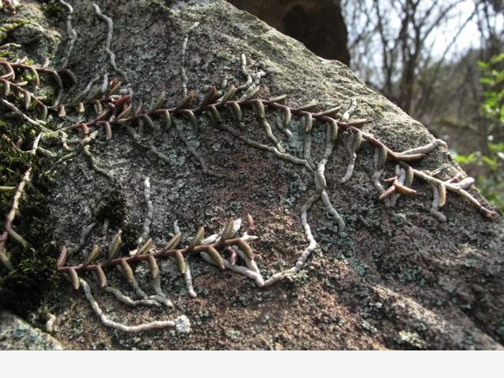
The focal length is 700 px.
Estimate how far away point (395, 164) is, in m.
0.320
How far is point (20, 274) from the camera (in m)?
0.279
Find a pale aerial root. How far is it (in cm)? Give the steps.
Location: (106, 321)
Opposite edges: (86, 298), (188, 332)
Apparent size = √((188 - 86)² + (332 - 298)²) = 108 px
Physical size ≈ 4.2 cm
Distance = focal length · physical size / apparent size = 700 · 4.2 / 108 = 27.2 cm
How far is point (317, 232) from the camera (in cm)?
30.3
